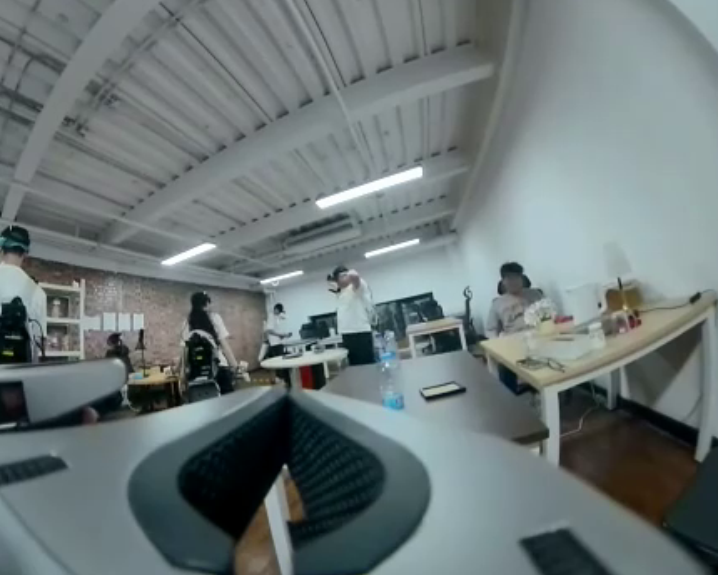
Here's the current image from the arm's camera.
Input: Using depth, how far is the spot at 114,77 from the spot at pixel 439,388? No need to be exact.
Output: 277 cm
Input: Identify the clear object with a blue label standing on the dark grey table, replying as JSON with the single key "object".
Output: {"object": "plastic bottle"}
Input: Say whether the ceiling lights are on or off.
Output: The ceiling lights are on.
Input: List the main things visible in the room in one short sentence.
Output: The room has several people, tables, a plastic bottle, white shelves, a brick wall and long ceiling lights.
